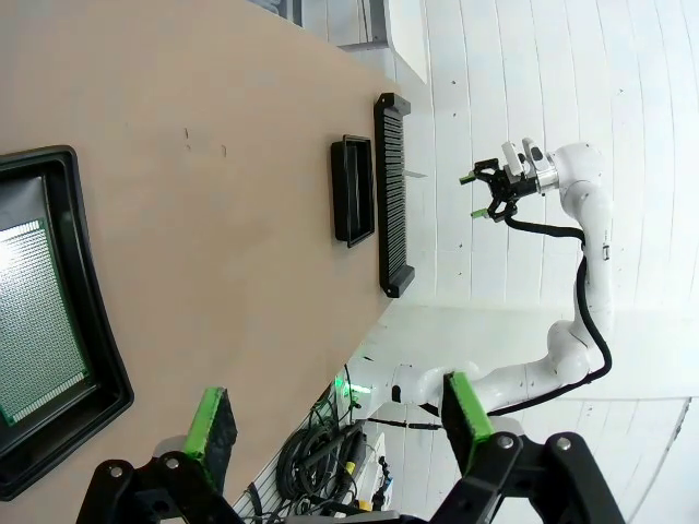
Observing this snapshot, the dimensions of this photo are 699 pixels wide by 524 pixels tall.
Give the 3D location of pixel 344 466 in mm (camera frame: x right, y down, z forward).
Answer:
(-14, 612, 1110)

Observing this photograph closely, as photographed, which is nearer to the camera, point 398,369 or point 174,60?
point 174,60

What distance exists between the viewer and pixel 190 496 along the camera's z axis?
0.08 m

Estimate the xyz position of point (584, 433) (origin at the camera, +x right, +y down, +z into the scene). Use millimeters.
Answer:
(1435, 1015, 1961)

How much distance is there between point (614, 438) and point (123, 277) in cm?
265.1

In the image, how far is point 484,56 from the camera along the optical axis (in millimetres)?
1776

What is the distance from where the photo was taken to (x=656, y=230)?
1630mm

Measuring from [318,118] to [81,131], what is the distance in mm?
405

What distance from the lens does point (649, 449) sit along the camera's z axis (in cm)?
182.1

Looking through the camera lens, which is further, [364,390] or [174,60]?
[364,390]

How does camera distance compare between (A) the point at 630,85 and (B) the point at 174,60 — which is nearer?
(B) the point at 174,60

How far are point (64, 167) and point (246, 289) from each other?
265 millimetres

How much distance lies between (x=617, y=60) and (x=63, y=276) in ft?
7.59

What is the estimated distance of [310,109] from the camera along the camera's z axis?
554mm

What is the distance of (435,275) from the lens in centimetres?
212.3

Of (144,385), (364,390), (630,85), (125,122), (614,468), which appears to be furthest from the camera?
(614,468)

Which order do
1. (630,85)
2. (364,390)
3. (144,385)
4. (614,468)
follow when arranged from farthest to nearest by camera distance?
1. (614,468)
2. (630,85)
3. (364,390)
4. (144,385)

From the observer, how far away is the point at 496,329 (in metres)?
2.02

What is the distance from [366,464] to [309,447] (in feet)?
1.39

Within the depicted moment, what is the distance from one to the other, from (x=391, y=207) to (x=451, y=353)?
144.3 centimetres

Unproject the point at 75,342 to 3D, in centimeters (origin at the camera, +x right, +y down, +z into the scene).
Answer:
(-19.6, 5.4, 23.3)

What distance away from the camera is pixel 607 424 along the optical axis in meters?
1.89

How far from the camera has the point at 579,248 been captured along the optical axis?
1817 mm
